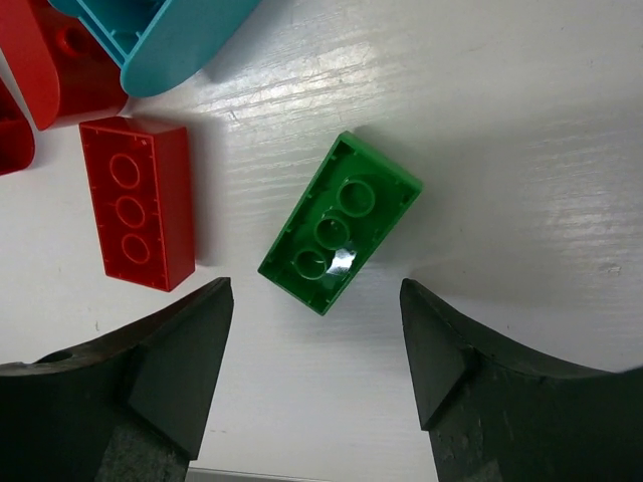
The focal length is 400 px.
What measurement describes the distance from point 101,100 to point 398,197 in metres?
0.110

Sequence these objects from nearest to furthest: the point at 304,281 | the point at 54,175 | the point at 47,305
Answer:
the point at 304,281 < the point at 54,175 < the point at 47,305

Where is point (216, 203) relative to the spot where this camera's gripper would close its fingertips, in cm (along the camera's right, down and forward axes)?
(-4.0, -3.3, 1.1)

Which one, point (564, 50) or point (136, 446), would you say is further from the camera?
point (564, 50)

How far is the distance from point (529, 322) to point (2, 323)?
0.965 feet

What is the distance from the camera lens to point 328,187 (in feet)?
0.447

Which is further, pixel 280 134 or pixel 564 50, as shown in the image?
pixel 280 134

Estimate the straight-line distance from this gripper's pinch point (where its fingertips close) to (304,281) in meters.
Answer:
0.006

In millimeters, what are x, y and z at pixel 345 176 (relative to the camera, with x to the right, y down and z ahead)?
(5, -21, 133)

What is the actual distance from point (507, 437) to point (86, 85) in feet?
0.505

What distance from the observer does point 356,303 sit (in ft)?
0.528

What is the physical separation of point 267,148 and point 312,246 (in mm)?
40

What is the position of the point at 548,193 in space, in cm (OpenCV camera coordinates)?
(6.9, -1.4, 12.4)

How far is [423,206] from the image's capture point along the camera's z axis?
0.137 metres

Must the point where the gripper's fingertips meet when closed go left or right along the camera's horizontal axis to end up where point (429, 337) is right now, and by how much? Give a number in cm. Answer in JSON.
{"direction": "right", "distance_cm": 3.2}

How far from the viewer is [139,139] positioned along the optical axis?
135 mm

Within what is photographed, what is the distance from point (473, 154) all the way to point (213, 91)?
3.67 inches

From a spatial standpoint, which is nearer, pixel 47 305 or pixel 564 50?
pixel 564 50

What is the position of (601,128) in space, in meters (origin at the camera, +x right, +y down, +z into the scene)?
(0.078, -0.032, 0.113)

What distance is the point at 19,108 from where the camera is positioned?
0.554 ft

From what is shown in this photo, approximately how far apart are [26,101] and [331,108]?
0.100 meters

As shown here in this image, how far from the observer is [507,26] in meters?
0.109

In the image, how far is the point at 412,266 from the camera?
0.483ft

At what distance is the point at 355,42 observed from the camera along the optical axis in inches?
4.81

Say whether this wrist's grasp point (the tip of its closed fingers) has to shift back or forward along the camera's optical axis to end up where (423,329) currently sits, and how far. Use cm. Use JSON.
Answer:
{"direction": "back", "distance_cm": 3.7}

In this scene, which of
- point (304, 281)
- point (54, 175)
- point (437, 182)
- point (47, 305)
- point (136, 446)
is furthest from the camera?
point (47, 305)

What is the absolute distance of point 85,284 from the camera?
0.204 meters
